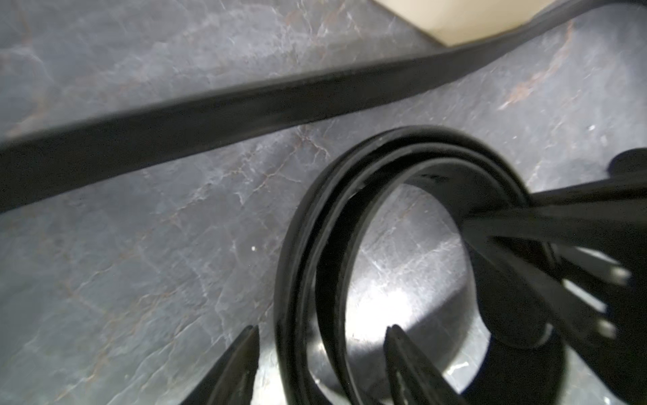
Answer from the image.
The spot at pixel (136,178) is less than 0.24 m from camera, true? yep
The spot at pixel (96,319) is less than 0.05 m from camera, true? nope
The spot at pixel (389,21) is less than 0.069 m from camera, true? nope
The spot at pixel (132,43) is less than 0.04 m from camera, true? nope
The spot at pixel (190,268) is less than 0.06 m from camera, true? nope
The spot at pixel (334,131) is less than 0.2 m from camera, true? yep
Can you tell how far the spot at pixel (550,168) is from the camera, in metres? 0.166
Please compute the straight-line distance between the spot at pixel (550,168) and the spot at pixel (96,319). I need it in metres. 0.279
